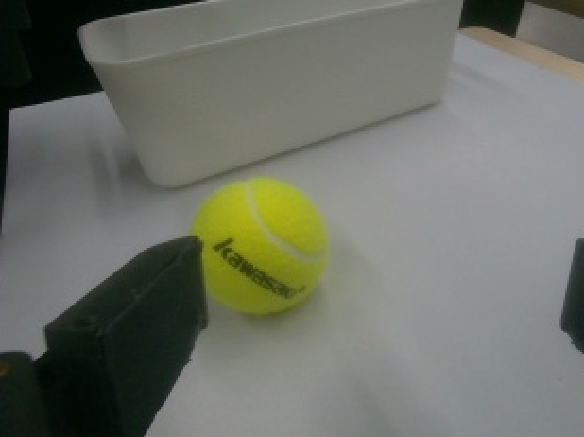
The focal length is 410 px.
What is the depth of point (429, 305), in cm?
21.7
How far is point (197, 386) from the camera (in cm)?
18.7
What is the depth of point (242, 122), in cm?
28.5
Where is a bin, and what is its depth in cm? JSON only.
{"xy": [276, 86], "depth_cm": 28.2}
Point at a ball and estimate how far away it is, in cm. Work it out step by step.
Pixel: (259, 246)
Opposite edges: (245, 181), (281, 310)
Size in the image = √((281 - 245)² + (310 - 181)²) = 134 px
Physical size ≈ 6.2 cm
Distance from the camera = focal length × physical size / size in the image = 410 × 6.2 / 134 = 19.0 cm
